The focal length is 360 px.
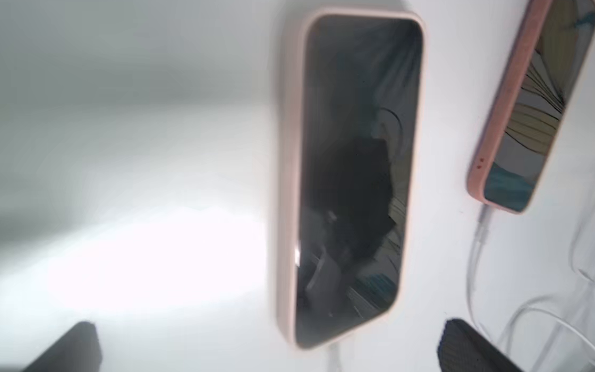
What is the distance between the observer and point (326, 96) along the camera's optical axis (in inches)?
5.76

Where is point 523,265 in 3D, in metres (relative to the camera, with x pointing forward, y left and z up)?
(0.326, -0.186, -0.059)

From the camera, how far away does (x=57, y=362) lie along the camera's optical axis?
0.077 meters

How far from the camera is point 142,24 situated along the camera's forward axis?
10.7 cm

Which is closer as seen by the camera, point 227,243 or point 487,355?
point 487,355

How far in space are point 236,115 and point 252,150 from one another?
1.6 cm

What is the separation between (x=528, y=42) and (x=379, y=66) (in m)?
0.131

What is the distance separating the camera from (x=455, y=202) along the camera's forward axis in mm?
241

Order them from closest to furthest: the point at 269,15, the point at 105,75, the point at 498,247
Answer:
the point at 105,75, the point at 269,15, the point at 498,247

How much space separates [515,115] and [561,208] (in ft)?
0.500

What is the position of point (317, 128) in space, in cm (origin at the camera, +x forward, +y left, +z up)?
(14.9, -0.8, 2.3)

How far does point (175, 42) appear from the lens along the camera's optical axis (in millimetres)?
115

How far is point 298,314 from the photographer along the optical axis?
0.178 meters

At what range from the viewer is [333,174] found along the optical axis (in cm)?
16.2

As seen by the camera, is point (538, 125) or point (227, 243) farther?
point (538, 125)

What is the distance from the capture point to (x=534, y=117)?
248 millimetres

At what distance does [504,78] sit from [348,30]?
0.143 metres

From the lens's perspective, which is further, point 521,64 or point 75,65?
point 521,64

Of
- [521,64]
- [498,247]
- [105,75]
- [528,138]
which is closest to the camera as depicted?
[105,75]

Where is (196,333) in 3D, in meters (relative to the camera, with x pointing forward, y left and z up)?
(0.158, 0.044, -0.057)

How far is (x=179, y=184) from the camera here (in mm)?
132

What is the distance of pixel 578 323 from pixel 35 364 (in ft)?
1.759

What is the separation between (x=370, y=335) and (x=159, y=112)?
17.7cm
